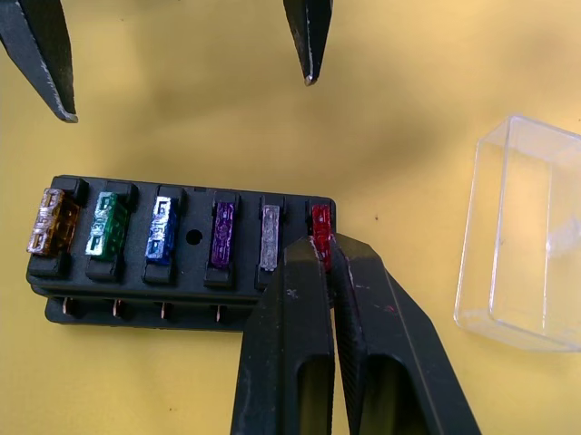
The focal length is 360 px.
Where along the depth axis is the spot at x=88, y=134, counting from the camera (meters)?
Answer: 0.141
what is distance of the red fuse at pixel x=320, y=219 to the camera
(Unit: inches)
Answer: 4.2
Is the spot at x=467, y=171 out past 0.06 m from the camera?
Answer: yes
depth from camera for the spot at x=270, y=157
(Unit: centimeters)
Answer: 14.9
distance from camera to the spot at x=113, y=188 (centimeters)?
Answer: 10.9
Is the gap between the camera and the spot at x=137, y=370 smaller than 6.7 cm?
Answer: no
